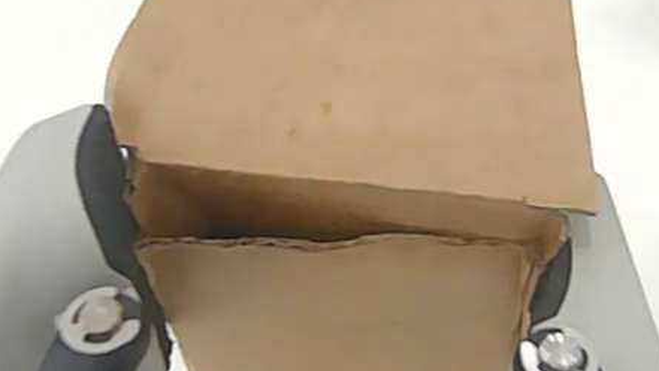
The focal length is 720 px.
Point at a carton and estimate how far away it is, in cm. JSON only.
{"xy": [356, 72], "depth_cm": 11.9}
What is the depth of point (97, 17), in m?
0.312
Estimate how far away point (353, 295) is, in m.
0.124
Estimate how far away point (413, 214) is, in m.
0.107
